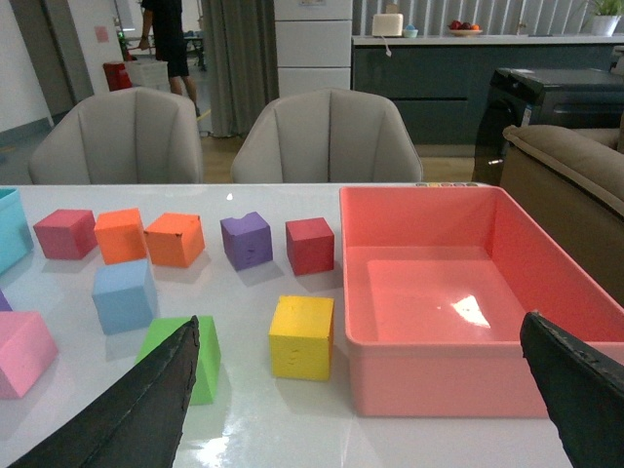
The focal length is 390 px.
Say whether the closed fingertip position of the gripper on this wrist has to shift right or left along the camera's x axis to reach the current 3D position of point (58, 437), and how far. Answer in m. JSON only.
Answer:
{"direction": "left", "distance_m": 0.050}

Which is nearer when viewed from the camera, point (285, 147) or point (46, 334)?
point (46, 334)

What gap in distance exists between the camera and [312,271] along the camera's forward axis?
1.867ft

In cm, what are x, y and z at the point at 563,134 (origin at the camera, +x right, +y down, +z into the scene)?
(89.6, -37.5, 137.5)

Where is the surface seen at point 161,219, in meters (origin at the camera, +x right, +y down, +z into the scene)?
(-0.232, -0.029, 0.594)

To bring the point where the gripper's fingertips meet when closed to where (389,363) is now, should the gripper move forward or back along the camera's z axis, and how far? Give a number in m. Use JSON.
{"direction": "forward", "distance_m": 0.215}

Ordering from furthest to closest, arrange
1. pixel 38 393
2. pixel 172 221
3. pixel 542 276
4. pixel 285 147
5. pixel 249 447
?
pixel 285 147 > pixel 172 221 > pixel 542 276 > pixel 38 393 > pixel 249 447

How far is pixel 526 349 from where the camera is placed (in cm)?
9.7

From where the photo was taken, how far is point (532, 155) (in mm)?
1436

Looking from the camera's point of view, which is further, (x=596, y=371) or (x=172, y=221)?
(x=172, y=221)

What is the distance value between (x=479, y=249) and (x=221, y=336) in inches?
16.31

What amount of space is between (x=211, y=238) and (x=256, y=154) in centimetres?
37.9

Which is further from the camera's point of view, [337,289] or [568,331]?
[337,289]

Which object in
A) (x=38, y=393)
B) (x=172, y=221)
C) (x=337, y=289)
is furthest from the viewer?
(x=172, y=221)

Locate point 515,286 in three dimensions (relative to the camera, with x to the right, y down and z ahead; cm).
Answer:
(27.1, 6.3, 51.6)

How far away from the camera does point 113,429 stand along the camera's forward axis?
0.07 m

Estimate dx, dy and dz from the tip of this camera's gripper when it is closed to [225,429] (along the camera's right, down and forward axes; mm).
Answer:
(-89, 155, 258)

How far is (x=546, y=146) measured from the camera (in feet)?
4.50

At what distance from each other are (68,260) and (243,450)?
45.5 cm

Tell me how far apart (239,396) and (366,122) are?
2.674 feet

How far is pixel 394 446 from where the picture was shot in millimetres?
341

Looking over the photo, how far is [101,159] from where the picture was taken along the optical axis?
43.30 inches

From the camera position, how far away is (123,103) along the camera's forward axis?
42.82 inches

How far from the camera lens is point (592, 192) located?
3.674 ft

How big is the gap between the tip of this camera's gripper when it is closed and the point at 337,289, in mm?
444

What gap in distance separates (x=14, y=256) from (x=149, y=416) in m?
0.68

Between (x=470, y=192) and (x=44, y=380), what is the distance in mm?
590
